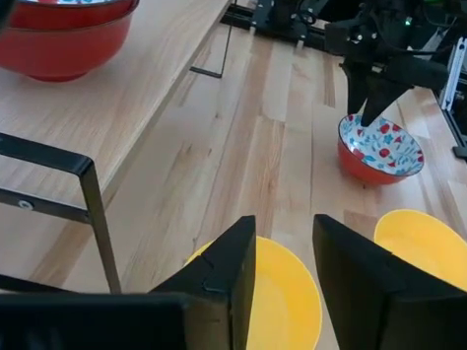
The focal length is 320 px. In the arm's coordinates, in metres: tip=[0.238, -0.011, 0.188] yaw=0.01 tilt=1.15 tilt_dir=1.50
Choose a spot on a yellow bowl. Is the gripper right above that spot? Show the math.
Yellow bowl: at (412, 235)
Where the gripper would land: below the picture
Error right in the picture: about 0.204 m
Error up in the picture: about 0.152 m
Picture right, in the arm's axes = (cos(yaw), sin(yaw)) = (cos(0.01), sin(0.01)) = (1.000, 0.010)
Picture up, in the arm's axes = (-sin(yaw), cos(yaw)) = (-0.010, 1.000)
Move = error right * picture right + error up * picture up = 0.204 * (1.000, 0.010) + 0.152 * (-0.010, 1.000) = (0.202, 0.154) m
New position = tip + move = (0.238, -0.011) + (0.202, 0.154) = (0.440, 0.143) m
Distance to move = sqrt(0.202^2 + 0.154^2) = 0.254 m
Lined up (within 0.02 m)? 0.254 >= 0.02, so no
